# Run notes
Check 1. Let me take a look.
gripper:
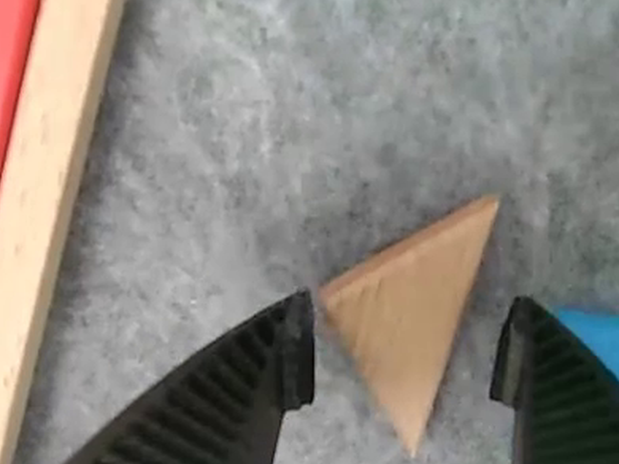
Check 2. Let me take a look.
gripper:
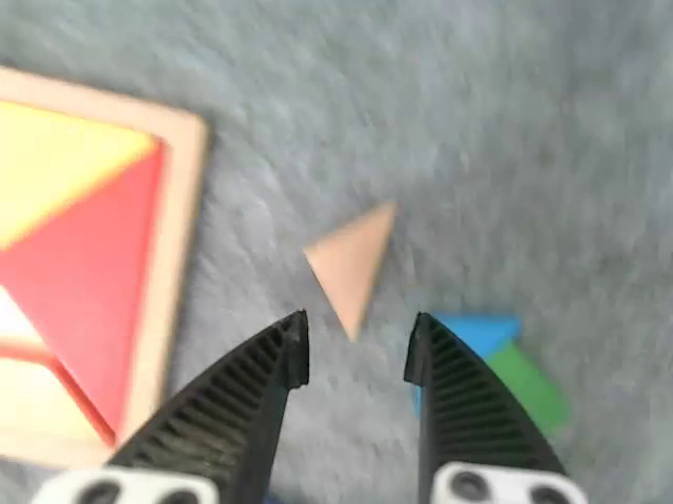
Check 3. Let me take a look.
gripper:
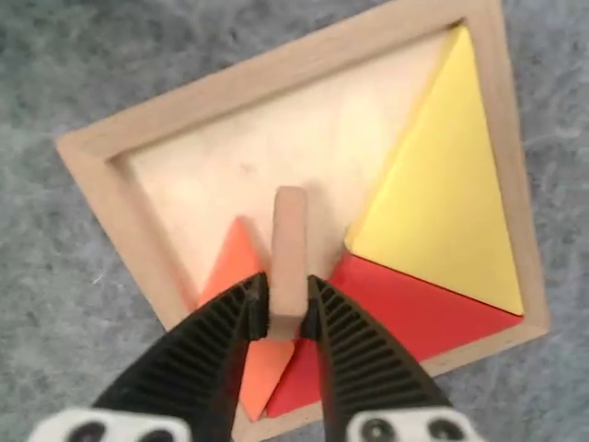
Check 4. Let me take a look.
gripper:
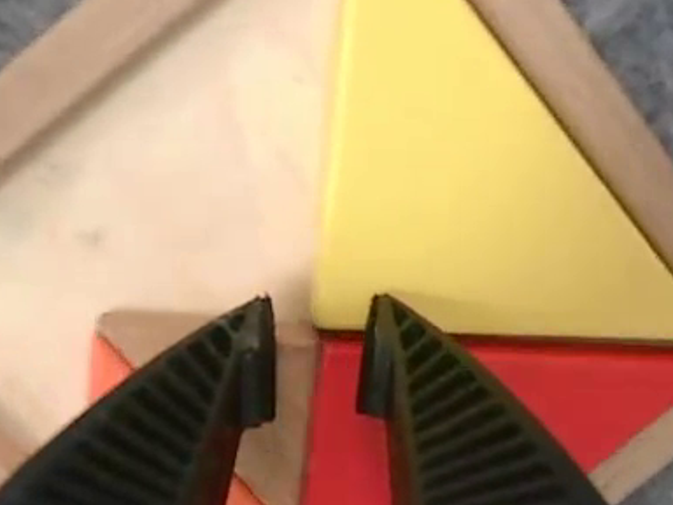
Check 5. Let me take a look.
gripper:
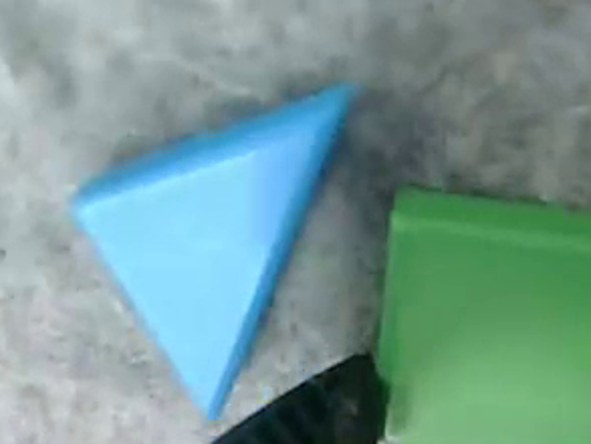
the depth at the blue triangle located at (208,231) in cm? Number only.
10.5

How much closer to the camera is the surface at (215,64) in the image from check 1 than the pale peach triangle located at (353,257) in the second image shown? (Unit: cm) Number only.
4.6

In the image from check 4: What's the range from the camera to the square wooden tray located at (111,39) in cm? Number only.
11.6

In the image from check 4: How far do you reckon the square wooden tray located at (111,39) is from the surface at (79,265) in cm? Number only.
3.7

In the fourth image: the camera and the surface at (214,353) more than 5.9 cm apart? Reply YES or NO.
YES.

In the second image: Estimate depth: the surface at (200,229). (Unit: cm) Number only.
16.3

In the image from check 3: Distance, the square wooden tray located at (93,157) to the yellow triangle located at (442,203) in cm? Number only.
10.4

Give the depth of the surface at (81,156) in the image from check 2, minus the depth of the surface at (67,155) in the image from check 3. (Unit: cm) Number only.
3.5

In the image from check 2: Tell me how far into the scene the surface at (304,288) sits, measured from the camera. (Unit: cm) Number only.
16.6

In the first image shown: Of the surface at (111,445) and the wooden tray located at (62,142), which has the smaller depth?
surface at (111,445)

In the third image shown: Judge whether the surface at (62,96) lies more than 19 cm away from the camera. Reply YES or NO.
NO.

